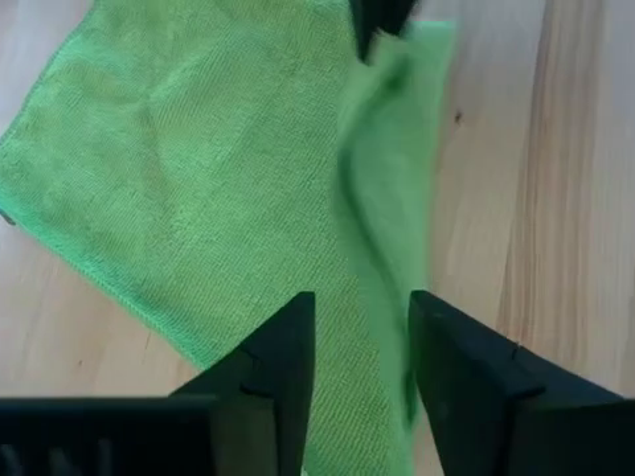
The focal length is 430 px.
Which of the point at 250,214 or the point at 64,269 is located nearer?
the point at 250,214

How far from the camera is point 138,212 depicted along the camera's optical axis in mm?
235

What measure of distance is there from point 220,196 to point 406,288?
10.6 centimetres

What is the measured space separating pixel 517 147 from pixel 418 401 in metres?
0.12

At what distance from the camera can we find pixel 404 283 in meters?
0.19

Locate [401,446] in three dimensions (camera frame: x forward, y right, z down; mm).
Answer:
(174, 35, 86)

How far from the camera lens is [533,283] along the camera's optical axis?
0.17 meters

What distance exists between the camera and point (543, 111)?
18.7 cm

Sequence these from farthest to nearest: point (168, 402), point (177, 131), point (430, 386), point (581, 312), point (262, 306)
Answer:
point (177, 131) > point (262, 306) > point (581, 312) > point (430, 386) > point (168, 402)

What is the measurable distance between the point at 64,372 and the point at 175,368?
0.07 m

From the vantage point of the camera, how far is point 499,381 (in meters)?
0.06

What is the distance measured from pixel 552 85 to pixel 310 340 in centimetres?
17.1

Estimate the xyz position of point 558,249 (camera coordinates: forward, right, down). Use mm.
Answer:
(175, 100, 5)

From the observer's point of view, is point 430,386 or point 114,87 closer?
point 430,386

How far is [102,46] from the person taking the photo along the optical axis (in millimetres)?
267

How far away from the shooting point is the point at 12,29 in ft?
0.96

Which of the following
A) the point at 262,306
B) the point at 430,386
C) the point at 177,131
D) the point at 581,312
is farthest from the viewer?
the point at 177,131

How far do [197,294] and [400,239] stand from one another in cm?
10.4

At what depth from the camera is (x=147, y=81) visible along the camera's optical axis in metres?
0.25

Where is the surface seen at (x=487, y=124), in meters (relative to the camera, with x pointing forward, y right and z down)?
(0.193, 0.077, -0.051)

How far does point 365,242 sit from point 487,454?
13.4 cm

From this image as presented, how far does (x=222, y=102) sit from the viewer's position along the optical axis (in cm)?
23.4

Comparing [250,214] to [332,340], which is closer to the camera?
[332,340]
